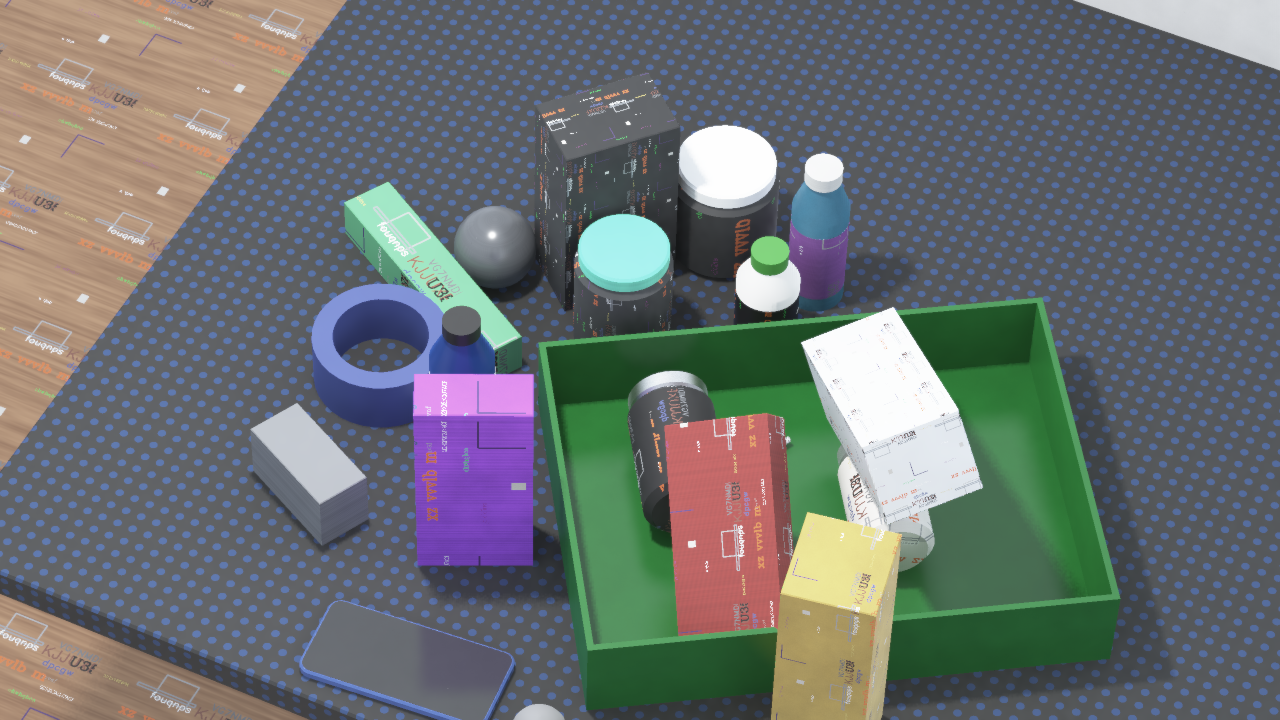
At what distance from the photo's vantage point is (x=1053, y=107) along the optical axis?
3.65 m

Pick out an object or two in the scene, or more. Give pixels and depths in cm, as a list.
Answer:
- bottle (820,233): 342.8 cm

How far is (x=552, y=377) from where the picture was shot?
340.1 centimetres

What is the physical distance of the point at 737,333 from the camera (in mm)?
3390

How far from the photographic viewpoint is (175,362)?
135.87 inches

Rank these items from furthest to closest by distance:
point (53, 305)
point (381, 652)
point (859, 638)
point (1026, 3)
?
point (53, 305) → point (1026, 3) → point (381, 652) → point (859, 638)

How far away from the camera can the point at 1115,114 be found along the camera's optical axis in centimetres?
365.0

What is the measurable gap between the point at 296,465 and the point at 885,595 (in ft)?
1.69

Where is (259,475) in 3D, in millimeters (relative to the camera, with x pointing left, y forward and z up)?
(296, 3374, -90)

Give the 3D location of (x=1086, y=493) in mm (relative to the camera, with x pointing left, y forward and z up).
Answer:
(-339, 3288, -101)

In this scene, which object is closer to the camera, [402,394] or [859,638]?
[859,638]

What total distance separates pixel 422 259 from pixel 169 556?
334mm

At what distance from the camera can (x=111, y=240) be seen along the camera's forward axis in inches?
174.67

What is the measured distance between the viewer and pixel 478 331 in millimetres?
3298

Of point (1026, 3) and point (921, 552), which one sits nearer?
point (921, 552)

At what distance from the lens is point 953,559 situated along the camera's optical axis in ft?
10.94

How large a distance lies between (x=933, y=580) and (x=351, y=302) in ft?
1.69

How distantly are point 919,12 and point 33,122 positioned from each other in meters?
1.20
